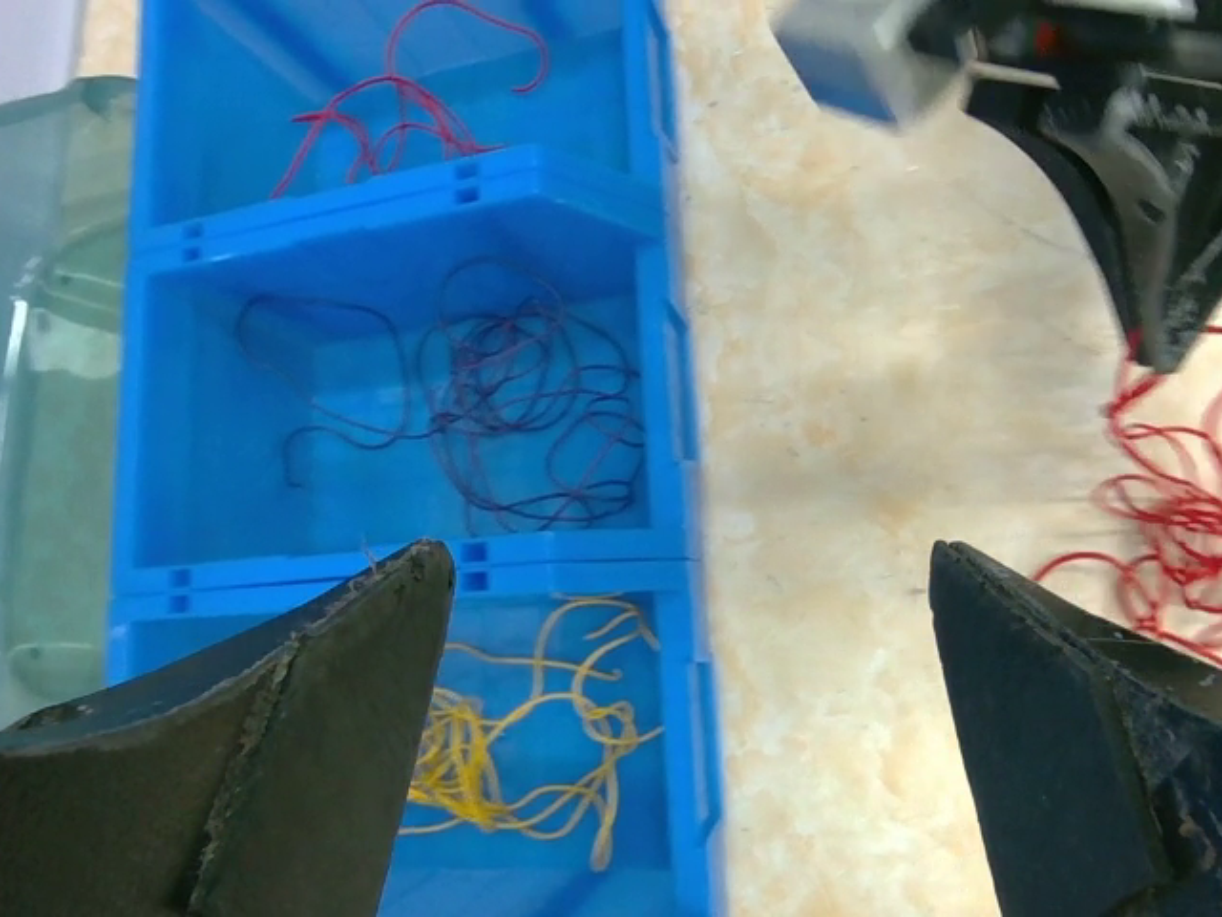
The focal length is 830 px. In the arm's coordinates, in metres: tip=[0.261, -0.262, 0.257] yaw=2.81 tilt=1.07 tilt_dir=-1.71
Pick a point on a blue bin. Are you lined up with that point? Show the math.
Blue bin: pixel (468, 870)
Where the gripper would land if lowered straight down: (861, 585)
Error right in the image ≈ -0.184 m
Error up in the image ≈ -0.134 m
Image right, in the arm's axes = (cos(yaw), sin(yaw)) = (cos(2.81), sin(2.81)) = (-0.946, 0.326)
Image up, in the arm's axes = (-sin(yaw), cos(yaw)) = (-0.326, -0.946)
Move = error right × image right + error up × image up = -0.184 × (-0.946, 0.326) + (-0.134) × (-0.326, -0.946) = (0.218, 0.067) m
New position = tip + move = (0.261, -0.262) + (0.218, 0.067) = (0.479, -0.195) m
Length of the move = √(0.218² + 0.067²) = 0.228 m
Lined up (within 0.02 m)? 0.228 ≥ 0.02, so no
